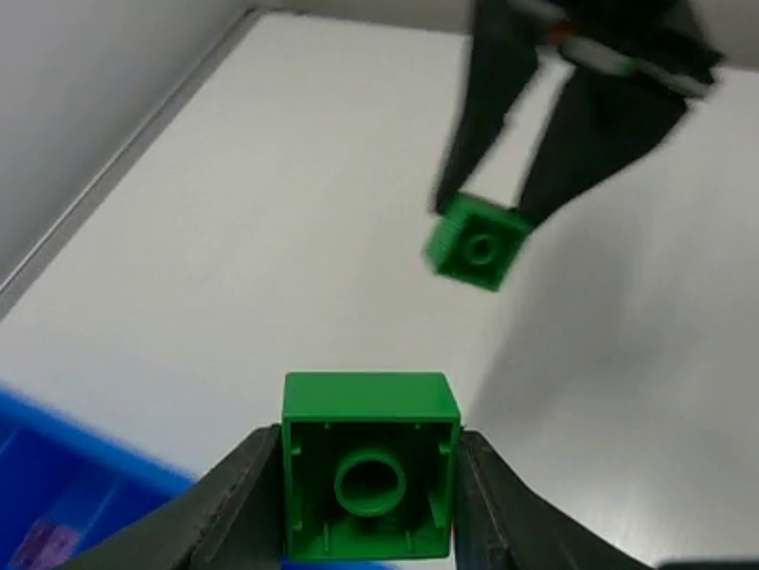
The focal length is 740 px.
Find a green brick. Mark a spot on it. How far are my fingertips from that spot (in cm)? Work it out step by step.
Where the fingertips would meet: at (369, 448), depth ~ 14.9 cm
Green brick: at (369, 438), depth ~ 13.9 cm
Forward = object depth - fingertip depth = 13.9 - 14.9 = -1.0 cm
Right of the fingertips ~ 0.0 cm
Down from the fingertips ~ -0.3 cm
Total distance = sqrt(forward**2 + right**2 + down**2) = sqrt((-1.0)**2 + 0.0**2 + (-0.3)**2) = 1.0 cm
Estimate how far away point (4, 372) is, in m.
0.525
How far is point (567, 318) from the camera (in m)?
0.435
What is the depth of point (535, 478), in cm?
38.7
